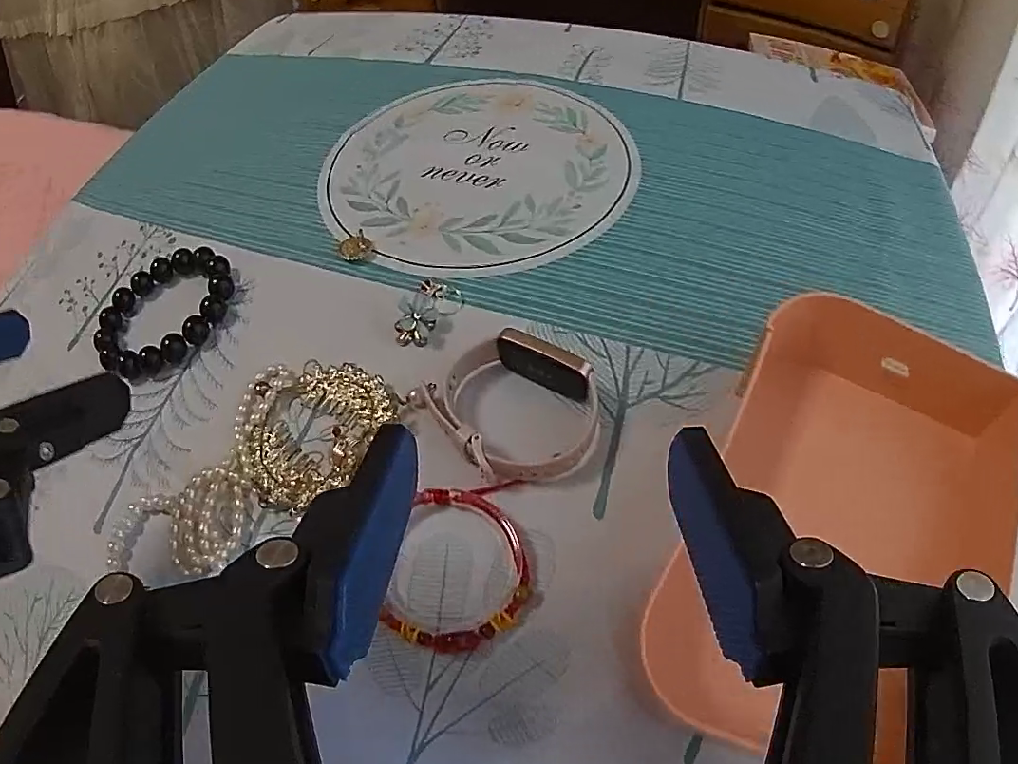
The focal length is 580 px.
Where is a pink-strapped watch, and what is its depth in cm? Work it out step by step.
Position in the image: (513, 351)
Edges: (467, 352), (581, 463)
Size in the image = sqrt((581 - 467)^2 + (463 - 352)^2) = 159 px
True size: about 6.9 cm
Distance = focal length * true size / size in the image = 580 * 6.9 / 159 = 25.2 cm
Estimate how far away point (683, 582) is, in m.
0.18
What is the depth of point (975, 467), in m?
0.21
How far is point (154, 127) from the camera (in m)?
0.42
